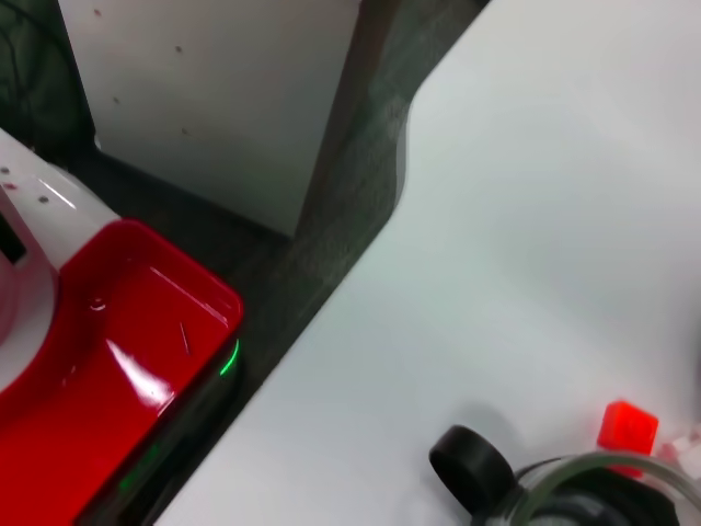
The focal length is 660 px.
Given the point at (507,358) and the red box at (122,363), return the one closer to the camera.
[A] the point at (507,358)
[B] the red box at (122,363)
=> A
Who is nearer to the camera, the point at (237,231) or the point at (300,73)?
[A] the point at (300,73)
[B] the point at (237,231)
=> A
So how far is the red box at (122,363) from the point at (158,69)?
[A] 0.633 metres
[B] 0.324 metres
[C] 0.166 metres
=> B
what is distance of the point at (374,464) to the camera
[A] 0.111 metres
[B] 0.214 metres
=> B
which of the point at (298,149) and the point at (341,250) does the camera see from farther away
[A] the point at (298,149)
[B] the point at (341,250)
=> B
Depth estimate for the point at (158,69), please.
[A] 0.741 metres
[B] 0.397 metres
[C] 0.213 metres
=> A
